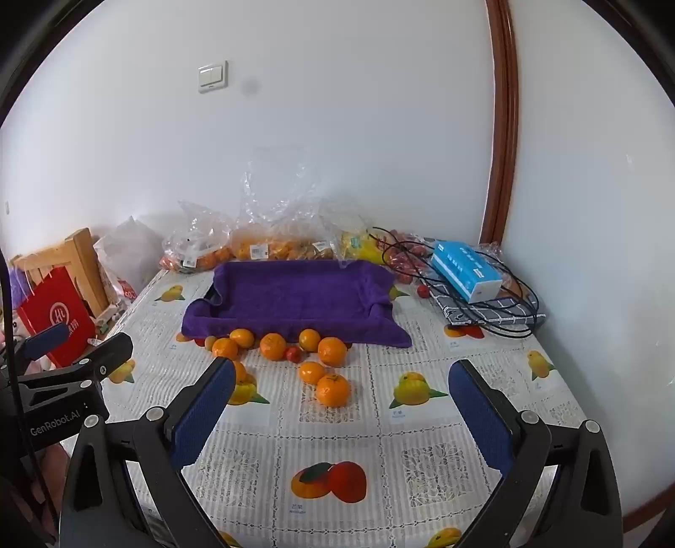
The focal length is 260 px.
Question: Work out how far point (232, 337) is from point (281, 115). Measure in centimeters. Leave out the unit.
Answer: 54.4

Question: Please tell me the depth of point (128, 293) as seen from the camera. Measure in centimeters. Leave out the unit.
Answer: 62.8

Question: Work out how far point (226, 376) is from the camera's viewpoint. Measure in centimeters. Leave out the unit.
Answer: 9.7

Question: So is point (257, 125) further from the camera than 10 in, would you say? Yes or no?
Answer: Yes.

